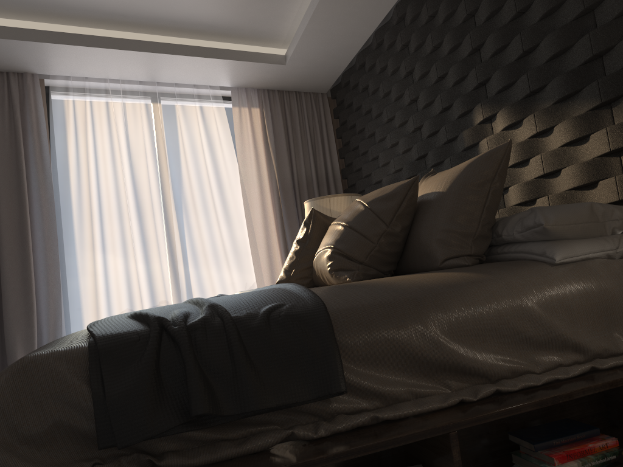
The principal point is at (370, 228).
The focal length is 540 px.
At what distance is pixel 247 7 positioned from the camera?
12.7ft

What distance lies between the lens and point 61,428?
1.14 metres

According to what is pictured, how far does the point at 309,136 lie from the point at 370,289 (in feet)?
12.1

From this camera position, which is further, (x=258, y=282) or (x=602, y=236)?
(x=258, y=282)

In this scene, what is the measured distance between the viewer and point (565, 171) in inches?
94.0

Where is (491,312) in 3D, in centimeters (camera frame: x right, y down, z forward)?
(35, 25, 157)

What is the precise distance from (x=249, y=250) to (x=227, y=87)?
1.52 m

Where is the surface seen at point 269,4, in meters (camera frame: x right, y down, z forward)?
(-0.73, -1.62, 3.87)

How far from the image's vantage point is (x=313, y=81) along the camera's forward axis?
496 centimetres

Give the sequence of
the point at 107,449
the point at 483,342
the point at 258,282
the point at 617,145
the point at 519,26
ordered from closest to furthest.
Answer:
the point at 107,449 → the point at 483,342 → the point at 617,145 → the point at 519,26 → the point at 258,282

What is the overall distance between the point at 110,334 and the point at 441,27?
2.69m

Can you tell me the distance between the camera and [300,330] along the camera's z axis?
136cm

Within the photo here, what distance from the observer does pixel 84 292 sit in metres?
4.01

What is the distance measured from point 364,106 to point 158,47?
1635mm

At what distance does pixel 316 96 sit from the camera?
5299mm

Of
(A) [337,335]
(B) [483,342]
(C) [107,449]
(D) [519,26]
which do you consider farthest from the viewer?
(D) [519,26]

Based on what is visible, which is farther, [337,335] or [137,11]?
[137,11]

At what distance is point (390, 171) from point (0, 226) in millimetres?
2796

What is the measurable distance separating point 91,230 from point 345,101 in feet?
7.76

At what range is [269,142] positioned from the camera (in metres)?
4.91

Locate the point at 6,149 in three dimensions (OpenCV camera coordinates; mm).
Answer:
(-2626, -571, 3869)

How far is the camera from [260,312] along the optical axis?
1383 millimetres
